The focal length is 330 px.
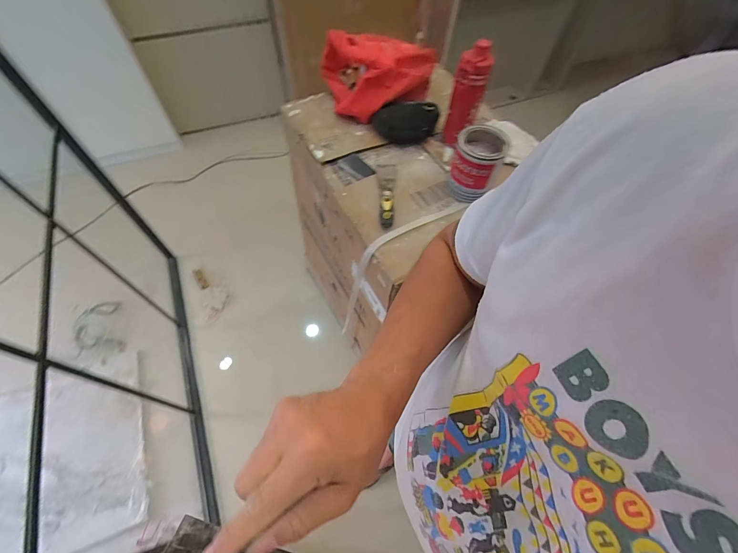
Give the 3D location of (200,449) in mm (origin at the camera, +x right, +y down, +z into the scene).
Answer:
(-629, 645, 1246)

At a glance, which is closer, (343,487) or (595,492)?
(595,492)

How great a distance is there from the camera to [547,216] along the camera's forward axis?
227 mm

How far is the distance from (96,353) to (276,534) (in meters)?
1.577

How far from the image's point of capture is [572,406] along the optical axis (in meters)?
0.203

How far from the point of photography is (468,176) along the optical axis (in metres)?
0.721

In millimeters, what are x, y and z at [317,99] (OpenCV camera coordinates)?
(-149, -513, 970)

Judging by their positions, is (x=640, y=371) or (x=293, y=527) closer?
(x=640, y=371)

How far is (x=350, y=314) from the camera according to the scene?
46.76 inches

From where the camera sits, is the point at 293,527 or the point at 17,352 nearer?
the point at 293,527

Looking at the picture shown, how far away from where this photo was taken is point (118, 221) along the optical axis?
1.382 metres

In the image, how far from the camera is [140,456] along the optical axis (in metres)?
1.227

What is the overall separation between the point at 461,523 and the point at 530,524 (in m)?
0.073

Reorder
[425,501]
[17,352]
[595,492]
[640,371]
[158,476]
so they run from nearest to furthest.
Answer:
1. [640,371]
2. [595,492]
3. [425,501]
4. [17,352]
5. [158,476]

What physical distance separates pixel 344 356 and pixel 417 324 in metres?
1.154

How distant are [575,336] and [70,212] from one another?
65.43 inches

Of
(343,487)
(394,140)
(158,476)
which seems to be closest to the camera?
(343,487)

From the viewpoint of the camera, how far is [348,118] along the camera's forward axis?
957 millimetres

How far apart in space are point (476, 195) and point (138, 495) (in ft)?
4.900

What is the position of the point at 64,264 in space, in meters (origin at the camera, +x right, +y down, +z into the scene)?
(-1.267, -0.049, 1.390)

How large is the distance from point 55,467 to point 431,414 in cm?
155.0

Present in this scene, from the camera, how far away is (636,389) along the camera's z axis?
0.174 m

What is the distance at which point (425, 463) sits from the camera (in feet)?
1.103
